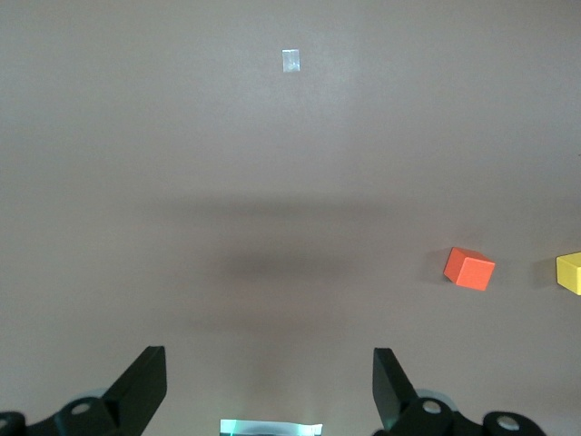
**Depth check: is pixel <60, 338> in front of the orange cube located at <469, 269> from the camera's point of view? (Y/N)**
N

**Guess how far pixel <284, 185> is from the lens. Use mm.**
approximately 556 millimetres

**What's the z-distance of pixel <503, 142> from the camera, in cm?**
approximately 54.0 centimetres

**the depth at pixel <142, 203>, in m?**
approximately 0.562 metres

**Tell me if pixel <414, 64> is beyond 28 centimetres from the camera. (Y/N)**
Y

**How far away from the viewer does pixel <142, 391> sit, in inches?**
approximately 5.0 inches

